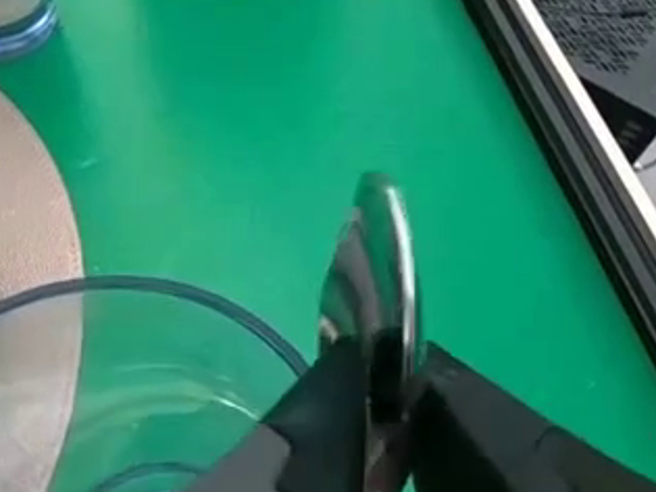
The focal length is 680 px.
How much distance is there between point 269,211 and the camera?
31.7cm

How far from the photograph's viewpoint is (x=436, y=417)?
0.09 metres

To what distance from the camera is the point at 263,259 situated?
30.3cm

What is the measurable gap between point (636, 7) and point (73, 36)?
742 millimetres

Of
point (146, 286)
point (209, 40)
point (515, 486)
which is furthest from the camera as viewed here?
point (209, 40)

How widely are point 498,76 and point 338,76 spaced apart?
9.1 cm

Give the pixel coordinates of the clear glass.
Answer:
(76,420)

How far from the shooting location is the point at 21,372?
0.13 meters

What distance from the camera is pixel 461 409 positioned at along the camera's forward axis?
0.08m

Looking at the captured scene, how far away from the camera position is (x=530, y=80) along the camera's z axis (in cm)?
36.3

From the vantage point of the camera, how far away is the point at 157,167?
323 mm

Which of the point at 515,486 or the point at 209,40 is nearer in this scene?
the point at 515,486

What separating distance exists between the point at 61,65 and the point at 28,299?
0.851ft

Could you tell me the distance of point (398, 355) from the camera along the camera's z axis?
96 mm

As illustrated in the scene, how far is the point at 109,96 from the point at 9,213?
0.263 feet

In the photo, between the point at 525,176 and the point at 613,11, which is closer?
the point at 525,176

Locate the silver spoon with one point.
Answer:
[377, 322]

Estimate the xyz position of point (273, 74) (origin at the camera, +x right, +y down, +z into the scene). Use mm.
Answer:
(-29, -91, 362)

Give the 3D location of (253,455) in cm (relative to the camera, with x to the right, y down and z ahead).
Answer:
(-0.7, 2.1, 6.7)
